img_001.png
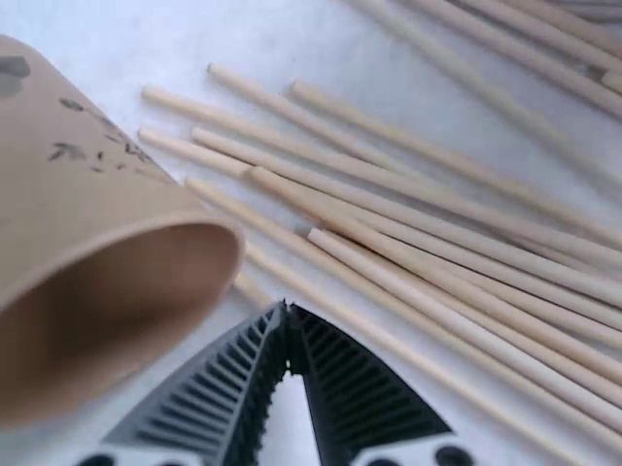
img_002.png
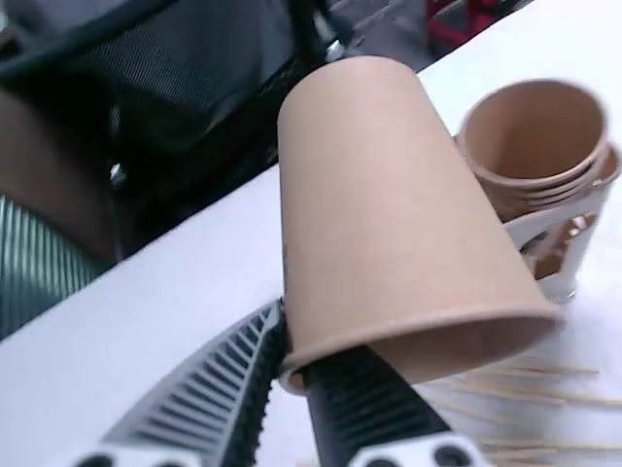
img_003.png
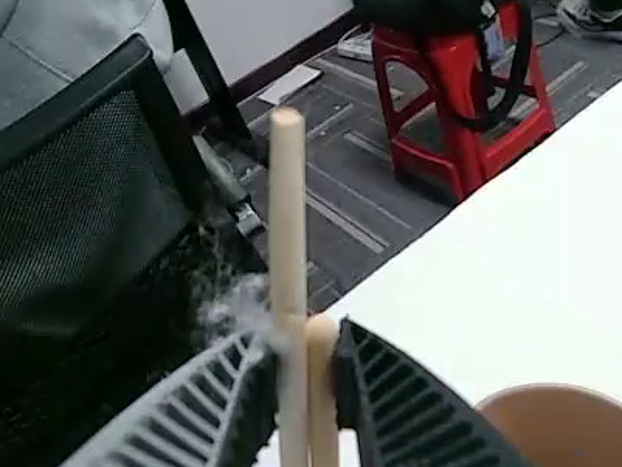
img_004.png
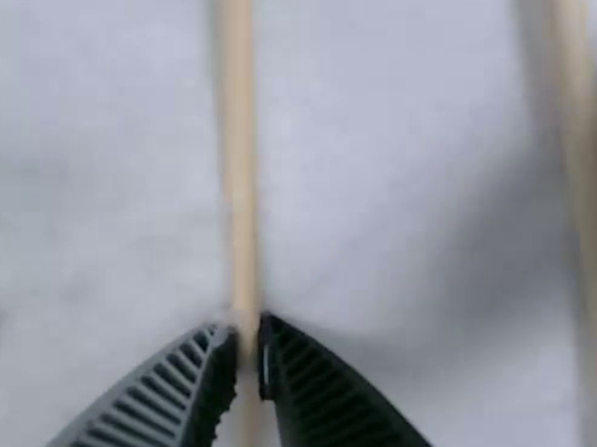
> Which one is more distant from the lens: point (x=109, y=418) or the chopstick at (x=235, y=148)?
The chopstick at (x=235, y=148).
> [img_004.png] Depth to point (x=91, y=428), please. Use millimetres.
91 mm.
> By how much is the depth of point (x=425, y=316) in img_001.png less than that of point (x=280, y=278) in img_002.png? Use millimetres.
339 mm.
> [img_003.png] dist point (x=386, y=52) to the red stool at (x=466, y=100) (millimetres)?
201 mm.
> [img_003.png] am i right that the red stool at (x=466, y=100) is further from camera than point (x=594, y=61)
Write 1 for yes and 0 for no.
0
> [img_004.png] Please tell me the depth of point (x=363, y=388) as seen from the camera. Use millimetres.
104 mm.
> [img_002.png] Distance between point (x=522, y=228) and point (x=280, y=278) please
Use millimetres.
277 mm.
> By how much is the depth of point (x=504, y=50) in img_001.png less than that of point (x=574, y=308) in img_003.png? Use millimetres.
300 mm.
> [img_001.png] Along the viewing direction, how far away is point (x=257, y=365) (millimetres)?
99 mm.
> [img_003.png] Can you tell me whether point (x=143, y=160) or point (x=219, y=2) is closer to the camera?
Point (x=143, y=160).
